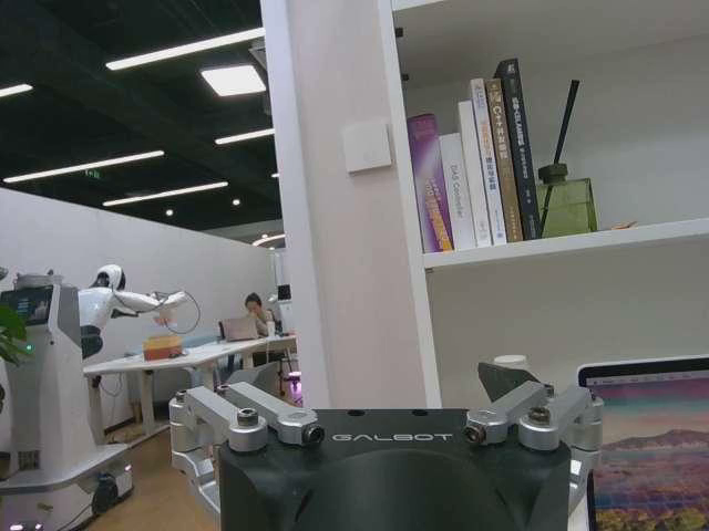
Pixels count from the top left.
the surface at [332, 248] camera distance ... 83.5 centimeters.
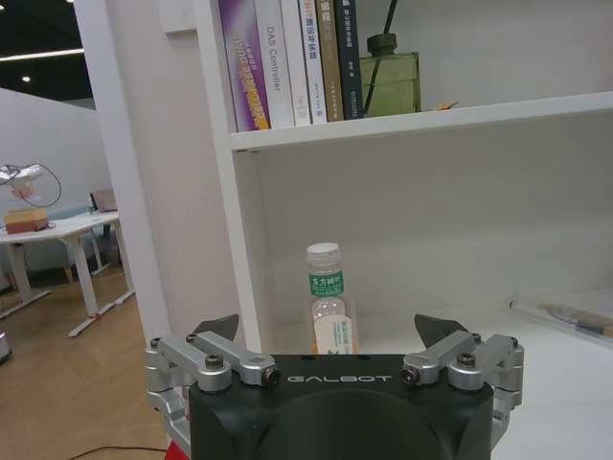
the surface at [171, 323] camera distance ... 72.3 centimeters.
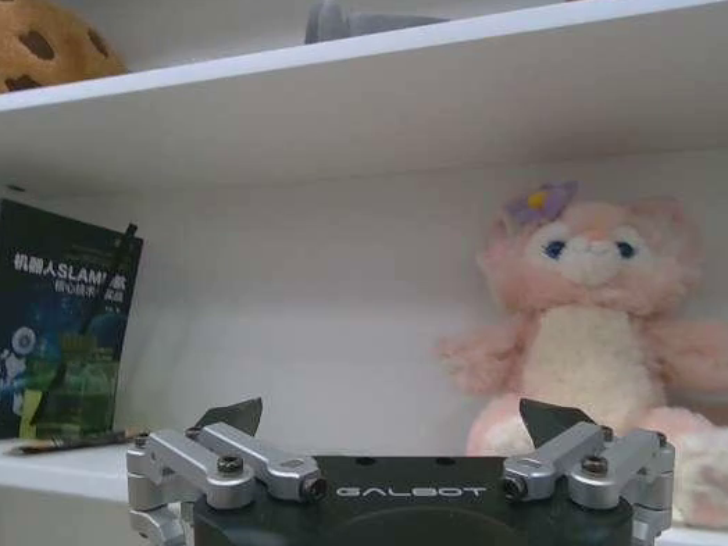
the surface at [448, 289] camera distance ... 60.2 centimeters.
